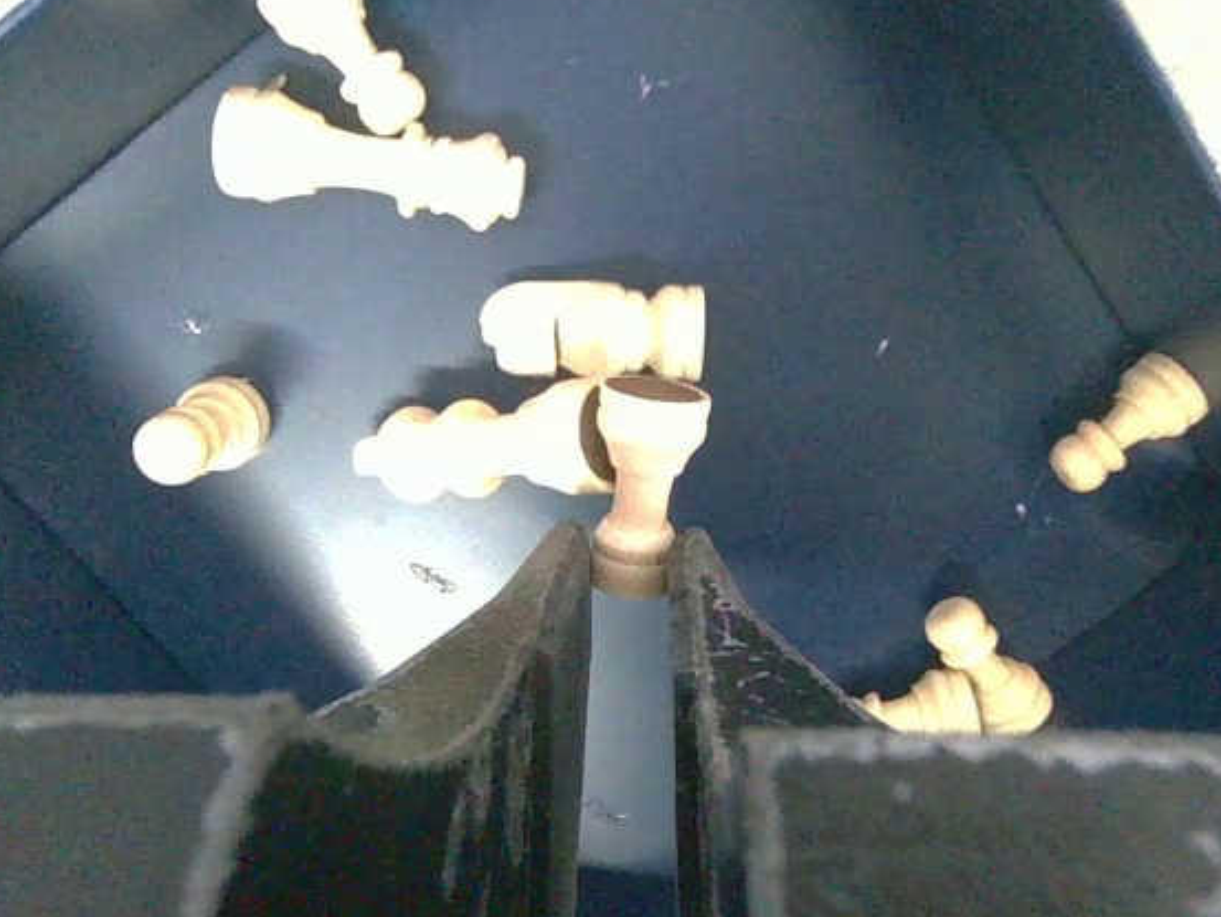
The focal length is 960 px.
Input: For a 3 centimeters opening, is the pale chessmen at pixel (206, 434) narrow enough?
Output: yes
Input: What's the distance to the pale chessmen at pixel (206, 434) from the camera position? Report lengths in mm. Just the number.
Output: 154
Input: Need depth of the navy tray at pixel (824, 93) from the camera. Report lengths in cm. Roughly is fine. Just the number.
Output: 17
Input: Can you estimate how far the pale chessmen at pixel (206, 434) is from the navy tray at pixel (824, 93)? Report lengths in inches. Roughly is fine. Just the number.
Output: 5
